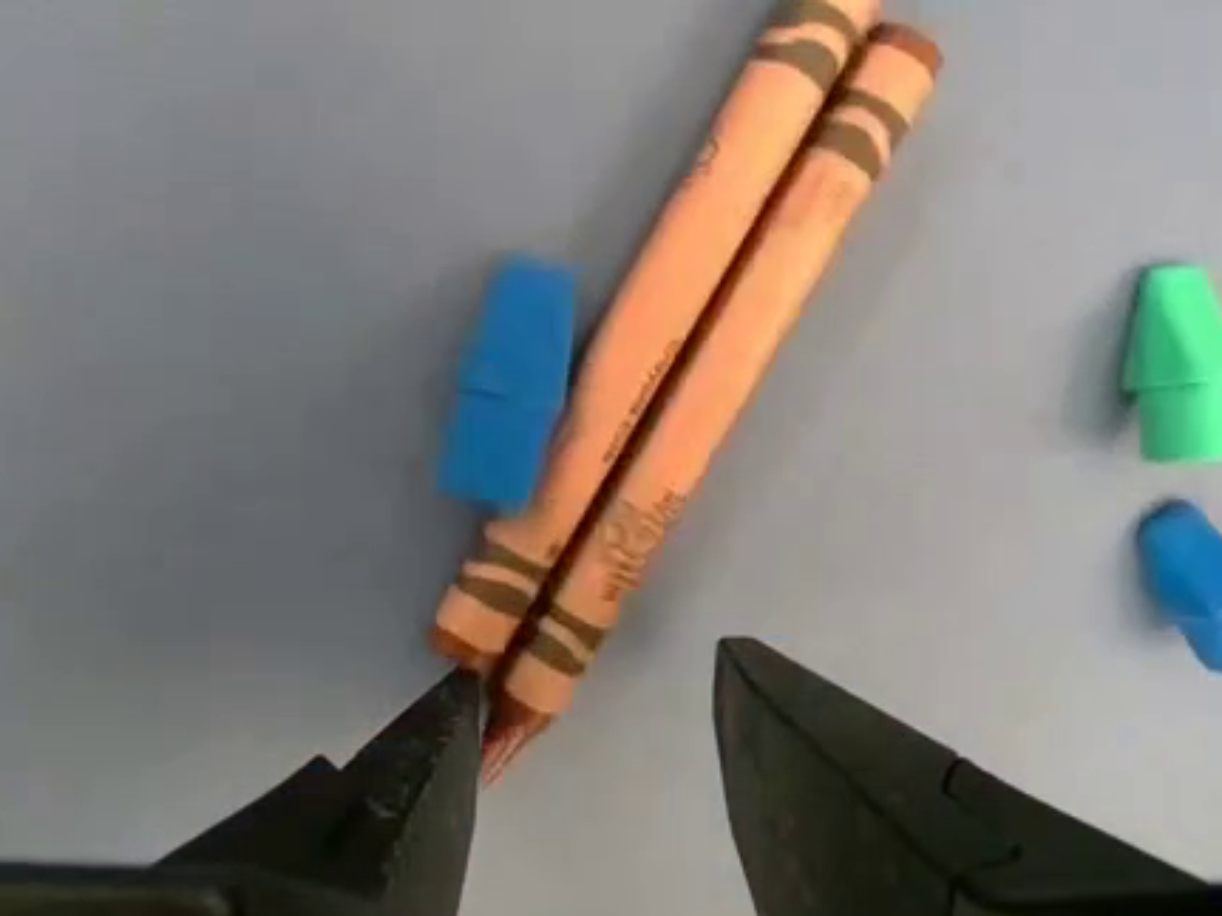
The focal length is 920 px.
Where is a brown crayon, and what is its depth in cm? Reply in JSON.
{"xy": [806, 43], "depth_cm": 9.2}
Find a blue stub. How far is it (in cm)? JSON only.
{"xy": [1197, 571], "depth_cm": 13.0}
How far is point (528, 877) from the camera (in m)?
0.131
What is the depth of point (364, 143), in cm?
8.9
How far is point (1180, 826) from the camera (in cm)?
16.8
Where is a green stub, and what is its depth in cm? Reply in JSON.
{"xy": [1183, 364], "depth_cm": 11.5}
